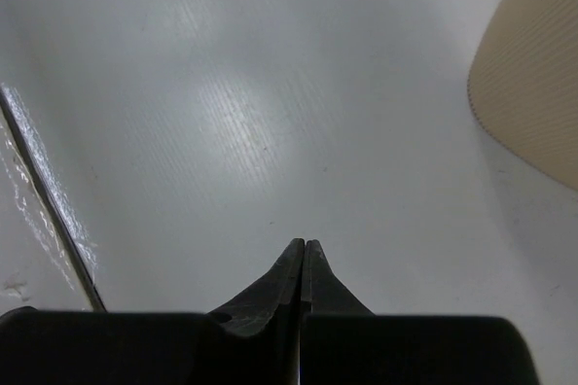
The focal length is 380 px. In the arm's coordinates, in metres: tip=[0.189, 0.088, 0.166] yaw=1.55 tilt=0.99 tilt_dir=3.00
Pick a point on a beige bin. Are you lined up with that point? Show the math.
Beige bin: at (546, 77)
Spot straight below the gripper: (276, 246)
Gap right in the picture ≈ 0.172 m
Gap up in the picture ≈ 0.114 m
Picture right, in the arm's axes = (cos(yaw), sin(yaw)) = (cos(1.55), sin(1.55)) = (0.021, 1.000)
Picture up, in the arm's axes = (-sin(yaw), cos(yaw)) = (-1.000, 0.021)
Move = gap right · picture right + gap up · picture up = 0.172 · (0.021, 1.000) + 0.114 · (-1.000, 0.021) = (-0.110, 0.174) m
Target = tip + move = (0.189, 0.088) + (-0.110, 0.174) = (0.079, 0.262) m
Length of the move = √((-0.110)² + 0.174²) = 0.206 m
Lined up (within 0.02 m)? 0.206 ≥ 0.02, so no
